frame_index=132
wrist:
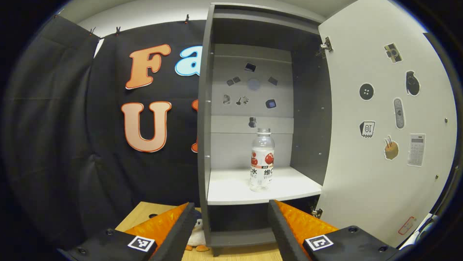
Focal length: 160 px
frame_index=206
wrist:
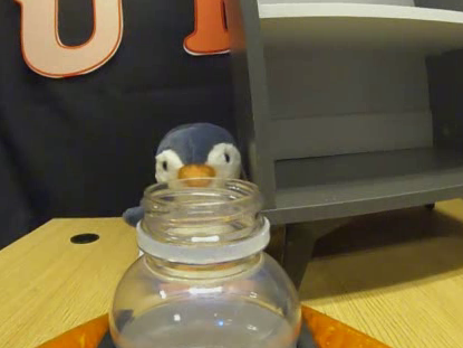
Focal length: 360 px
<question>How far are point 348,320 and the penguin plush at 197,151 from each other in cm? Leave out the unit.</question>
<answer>26.3</answer>
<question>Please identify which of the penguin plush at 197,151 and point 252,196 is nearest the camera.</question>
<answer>point 252,196</answer>
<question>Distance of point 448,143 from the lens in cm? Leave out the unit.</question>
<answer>54.2</answer>
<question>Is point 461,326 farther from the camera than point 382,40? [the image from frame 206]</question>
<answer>no</answer>
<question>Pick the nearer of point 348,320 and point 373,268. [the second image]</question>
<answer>point 348,320</answer>
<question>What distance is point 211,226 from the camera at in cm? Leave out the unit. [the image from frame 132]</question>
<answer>46.6</answer>
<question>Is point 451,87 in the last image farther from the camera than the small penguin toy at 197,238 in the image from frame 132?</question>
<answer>yes</answer>
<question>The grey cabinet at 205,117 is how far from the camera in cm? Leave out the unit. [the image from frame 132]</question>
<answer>33.2</answer>
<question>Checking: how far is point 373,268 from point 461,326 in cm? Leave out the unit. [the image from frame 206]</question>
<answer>17.5</answer>
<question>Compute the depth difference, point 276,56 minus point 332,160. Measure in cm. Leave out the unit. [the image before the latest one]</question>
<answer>27.8</answer>
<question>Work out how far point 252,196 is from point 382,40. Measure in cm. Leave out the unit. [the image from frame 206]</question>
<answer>43.9</answer>
